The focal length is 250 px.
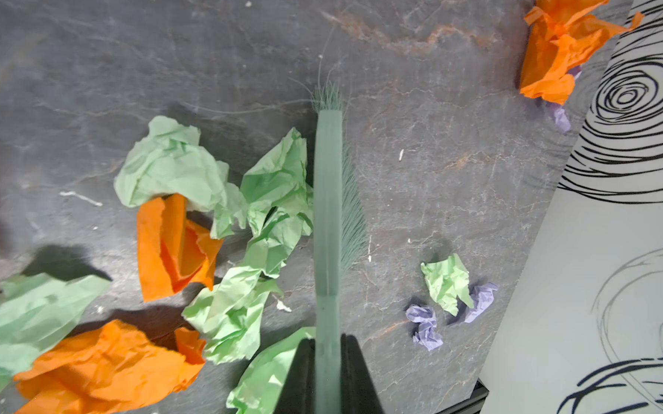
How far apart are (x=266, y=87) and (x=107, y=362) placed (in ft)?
0.555

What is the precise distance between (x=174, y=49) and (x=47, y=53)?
0.153 feet

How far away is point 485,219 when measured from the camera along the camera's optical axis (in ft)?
1.015

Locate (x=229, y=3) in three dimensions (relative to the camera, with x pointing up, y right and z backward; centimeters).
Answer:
(9.7, -5.2, -12.6)

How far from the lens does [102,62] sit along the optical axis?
108mm

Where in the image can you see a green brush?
[328,198]

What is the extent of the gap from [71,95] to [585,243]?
1.973ft

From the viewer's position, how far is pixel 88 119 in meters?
0.110

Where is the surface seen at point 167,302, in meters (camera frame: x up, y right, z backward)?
(-0.055, -0.101, -0.151)

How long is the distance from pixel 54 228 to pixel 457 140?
0.959ft

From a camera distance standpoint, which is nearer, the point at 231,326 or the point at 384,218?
the point at 231,326

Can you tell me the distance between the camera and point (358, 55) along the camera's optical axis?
16.9cm

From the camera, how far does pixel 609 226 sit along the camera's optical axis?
0.385 m

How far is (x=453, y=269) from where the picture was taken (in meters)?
0.263

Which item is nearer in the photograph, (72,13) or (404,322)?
(72,13)

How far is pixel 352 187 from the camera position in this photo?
191mm

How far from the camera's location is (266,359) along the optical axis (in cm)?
18.2

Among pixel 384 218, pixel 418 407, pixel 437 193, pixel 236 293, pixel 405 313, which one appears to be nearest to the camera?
pixel 236 293
